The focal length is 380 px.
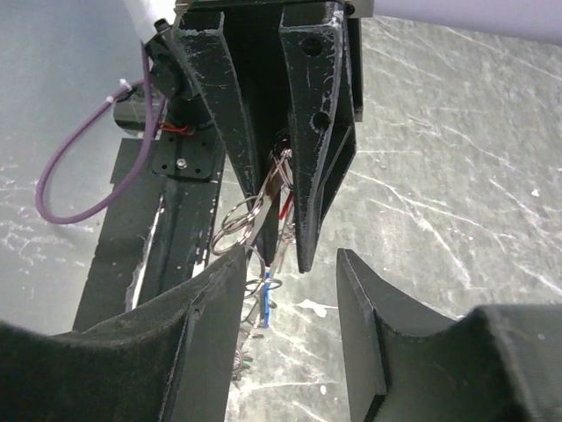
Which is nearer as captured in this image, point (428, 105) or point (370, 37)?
point (428, 105)

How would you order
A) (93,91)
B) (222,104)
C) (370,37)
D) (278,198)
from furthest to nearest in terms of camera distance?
(370,37) → (93,91) → (278,198) → (222,104)

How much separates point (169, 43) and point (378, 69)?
34.4 centimetres

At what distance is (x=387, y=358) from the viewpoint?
0.059 meters

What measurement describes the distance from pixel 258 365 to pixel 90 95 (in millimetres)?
401

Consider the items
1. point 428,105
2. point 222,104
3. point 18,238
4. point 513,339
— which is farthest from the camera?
point 428,105

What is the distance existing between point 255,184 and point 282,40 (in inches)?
2.66

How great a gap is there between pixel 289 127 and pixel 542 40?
756mm

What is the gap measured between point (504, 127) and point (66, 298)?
2.039 feet

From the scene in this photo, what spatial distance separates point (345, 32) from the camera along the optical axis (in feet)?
0.523

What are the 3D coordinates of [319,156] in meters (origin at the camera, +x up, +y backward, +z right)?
(0.024, -0.171, 0.017)

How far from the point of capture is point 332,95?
15.2 centimetres

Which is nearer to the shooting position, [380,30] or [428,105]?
[428,105]

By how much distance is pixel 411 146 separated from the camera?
52.7 centimetres

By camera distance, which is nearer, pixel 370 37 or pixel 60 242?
pixel 60 242

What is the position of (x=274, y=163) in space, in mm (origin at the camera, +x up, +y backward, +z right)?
(22, -183, -3)

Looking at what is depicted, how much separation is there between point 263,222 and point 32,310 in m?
0.331

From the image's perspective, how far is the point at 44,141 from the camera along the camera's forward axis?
0.478 metres

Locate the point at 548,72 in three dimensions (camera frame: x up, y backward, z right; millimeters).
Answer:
(239, -622, 462)

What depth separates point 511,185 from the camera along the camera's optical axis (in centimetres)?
51.4

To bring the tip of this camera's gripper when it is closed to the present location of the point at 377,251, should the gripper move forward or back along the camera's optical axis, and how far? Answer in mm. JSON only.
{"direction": "forward", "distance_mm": 305}

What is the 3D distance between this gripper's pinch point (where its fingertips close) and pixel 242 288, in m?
0.022

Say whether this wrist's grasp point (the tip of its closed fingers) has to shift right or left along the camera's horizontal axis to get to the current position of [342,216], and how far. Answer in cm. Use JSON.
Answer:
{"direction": "right", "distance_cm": 7.3}

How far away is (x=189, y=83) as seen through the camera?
1.323ft

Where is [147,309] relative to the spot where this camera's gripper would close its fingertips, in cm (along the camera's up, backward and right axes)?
(-0.5, 6.0, -3.5)

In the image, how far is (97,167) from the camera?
18.44 inches

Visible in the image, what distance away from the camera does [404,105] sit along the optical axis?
0.560m
